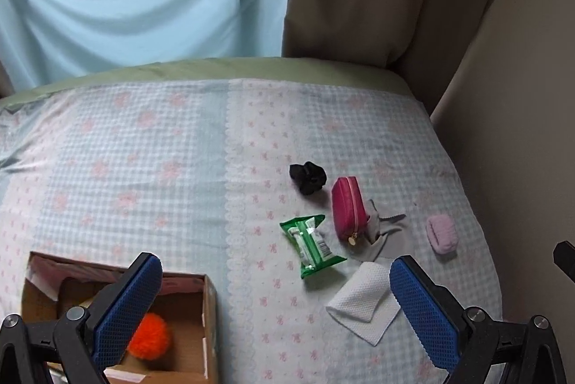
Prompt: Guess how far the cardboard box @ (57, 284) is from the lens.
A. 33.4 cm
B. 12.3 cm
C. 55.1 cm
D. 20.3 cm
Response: A. 33.4 cm

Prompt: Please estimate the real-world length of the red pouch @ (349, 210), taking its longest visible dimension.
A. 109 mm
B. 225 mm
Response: A. 109 mm

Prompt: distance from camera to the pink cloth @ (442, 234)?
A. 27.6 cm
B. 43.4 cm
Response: B. 43.4 cm

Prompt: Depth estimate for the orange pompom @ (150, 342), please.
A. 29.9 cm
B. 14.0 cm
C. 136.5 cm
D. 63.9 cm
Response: A. 29.9 cm

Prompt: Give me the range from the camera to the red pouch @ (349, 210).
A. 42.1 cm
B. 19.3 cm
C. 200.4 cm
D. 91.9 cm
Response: A. 42.1 cm

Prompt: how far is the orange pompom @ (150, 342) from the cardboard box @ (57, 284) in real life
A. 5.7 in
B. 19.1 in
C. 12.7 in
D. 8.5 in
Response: D. 8.5 in

